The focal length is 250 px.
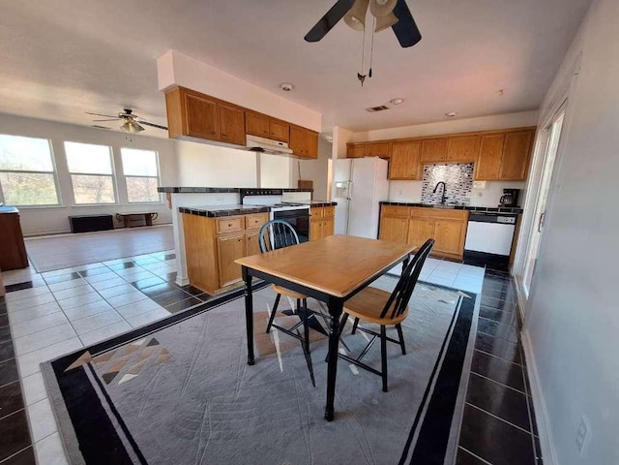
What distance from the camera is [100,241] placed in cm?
516

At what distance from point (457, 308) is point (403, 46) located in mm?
2398

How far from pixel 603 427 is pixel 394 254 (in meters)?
1.10

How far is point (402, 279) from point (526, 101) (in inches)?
151

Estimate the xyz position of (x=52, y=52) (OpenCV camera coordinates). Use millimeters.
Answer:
(-2622, -1832, 2566)

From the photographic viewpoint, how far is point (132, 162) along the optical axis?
6.97m

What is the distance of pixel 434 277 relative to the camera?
11.4ft

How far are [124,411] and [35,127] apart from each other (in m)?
7.24

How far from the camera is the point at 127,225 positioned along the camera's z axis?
678cm

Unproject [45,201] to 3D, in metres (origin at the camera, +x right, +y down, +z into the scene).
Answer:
(-6.08, -0.70, 5.80)

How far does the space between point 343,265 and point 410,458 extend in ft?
3.08

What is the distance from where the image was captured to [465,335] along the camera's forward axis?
2125 millimetres

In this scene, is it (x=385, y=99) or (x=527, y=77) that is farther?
(x=385, y=99)

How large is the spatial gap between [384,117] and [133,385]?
4.82 meters

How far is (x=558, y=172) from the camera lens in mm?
1873

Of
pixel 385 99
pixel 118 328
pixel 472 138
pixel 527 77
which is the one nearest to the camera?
pixel 118 328

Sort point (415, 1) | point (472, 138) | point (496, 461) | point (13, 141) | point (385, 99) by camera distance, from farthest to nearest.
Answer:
point (13, 141)
point (472, 138)
point (385, 99)
point (415, 1)
point (496, 461)

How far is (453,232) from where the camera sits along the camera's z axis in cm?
433

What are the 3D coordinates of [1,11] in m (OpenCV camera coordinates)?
(-2.33, -1.67, 1.90)

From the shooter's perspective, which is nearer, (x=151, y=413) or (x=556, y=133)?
(x=151, y=413)

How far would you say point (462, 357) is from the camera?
1847mm

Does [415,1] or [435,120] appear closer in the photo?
[415,1]

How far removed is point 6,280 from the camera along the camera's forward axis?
10.2 feet
